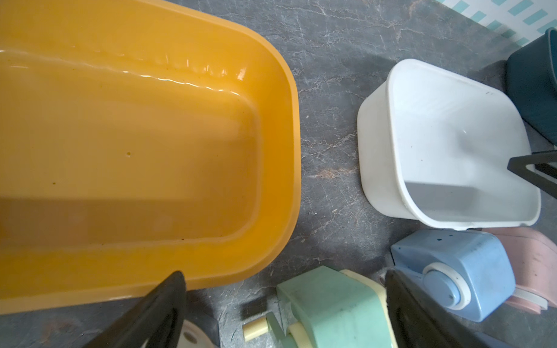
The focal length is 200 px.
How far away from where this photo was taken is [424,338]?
0.066 meters

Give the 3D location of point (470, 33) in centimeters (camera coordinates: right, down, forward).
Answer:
(38.6, -26.4, 39.1)

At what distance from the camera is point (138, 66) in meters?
0.174

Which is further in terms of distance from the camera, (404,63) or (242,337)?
(404,63)

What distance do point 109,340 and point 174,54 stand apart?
174mm

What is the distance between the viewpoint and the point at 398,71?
0.643 ft

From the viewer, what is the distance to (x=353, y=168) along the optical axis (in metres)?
0.238

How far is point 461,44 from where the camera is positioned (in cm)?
37.2

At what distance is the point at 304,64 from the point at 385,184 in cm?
15.9

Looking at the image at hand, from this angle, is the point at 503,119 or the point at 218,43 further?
the point at 503,119

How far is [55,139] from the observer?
0.151 meters

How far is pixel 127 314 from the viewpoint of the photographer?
0.073 m

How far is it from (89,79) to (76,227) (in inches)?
4.25

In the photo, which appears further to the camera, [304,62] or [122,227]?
[304,62]

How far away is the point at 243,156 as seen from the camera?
0.194 meters

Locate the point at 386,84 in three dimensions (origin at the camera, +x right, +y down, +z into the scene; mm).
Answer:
(104, -80, 189)

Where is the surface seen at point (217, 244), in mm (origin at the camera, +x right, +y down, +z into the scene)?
(-51, 55, 172)

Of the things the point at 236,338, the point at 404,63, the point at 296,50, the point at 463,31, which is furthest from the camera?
the point at 463,31

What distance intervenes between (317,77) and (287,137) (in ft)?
0.429

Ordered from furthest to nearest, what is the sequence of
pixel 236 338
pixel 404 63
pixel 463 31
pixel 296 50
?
pixel 463 31 → pixel 296 50 → pixel 404 63 → pixel 236 338

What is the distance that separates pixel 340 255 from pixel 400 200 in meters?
0.080

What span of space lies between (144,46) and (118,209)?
0.389 ft

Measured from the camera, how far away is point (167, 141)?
0.175 metres
